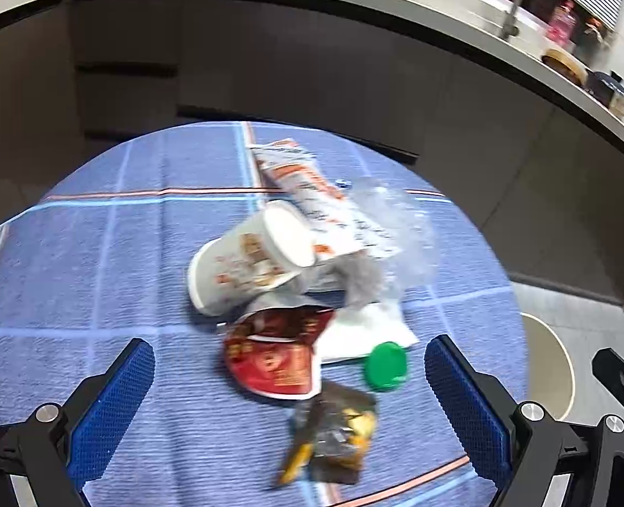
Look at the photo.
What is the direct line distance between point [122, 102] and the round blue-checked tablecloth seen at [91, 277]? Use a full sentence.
Between point [122, 102] and the round blue-checked tablecloth seen at [91, 277], the distance is 77.7cm.
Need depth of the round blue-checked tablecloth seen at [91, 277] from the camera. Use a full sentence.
The distance between the lens and the round blue-checked tablecloth seen at [91, 277] is 24.9cm.
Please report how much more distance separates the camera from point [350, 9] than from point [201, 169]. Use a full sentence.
Point [350, 9] is more remote from the camera than point [201, 169] by 22.8cm.
